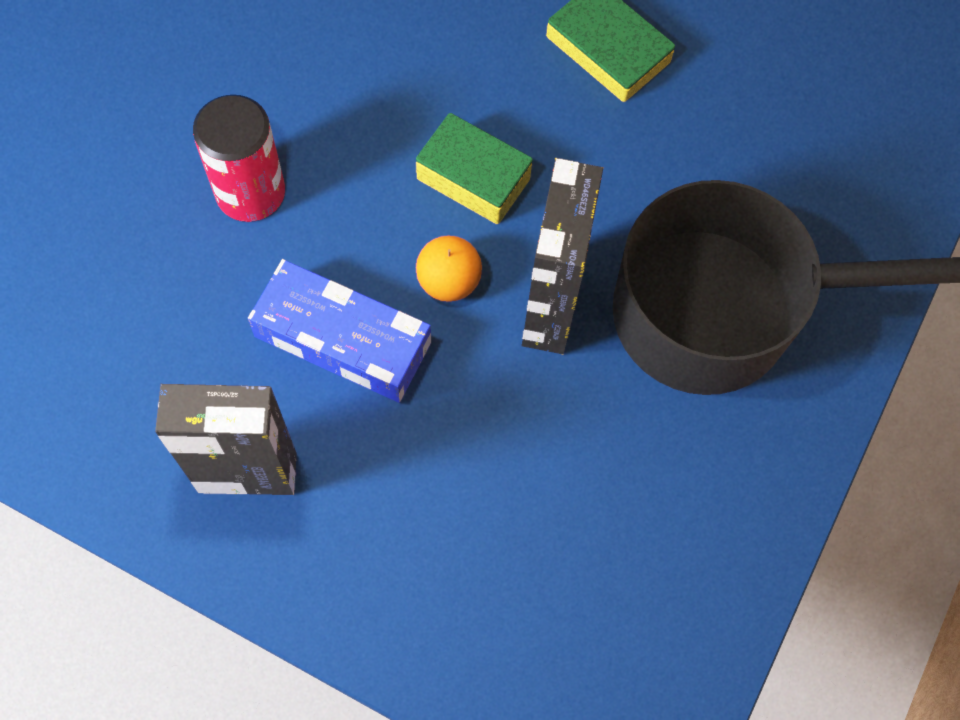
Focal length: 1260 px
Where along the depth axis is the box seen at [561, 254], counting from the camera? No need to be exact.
Looks like 98 cm.

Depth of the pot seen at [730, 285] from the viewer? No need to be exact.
118 cm.

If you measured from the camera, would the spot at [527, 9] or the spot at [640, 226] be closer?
Pretty sure it's the spot at [640, 226].

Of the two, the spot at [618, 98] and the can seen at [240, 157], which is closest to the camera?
Pretty sure it's the can seen at [240, 157].

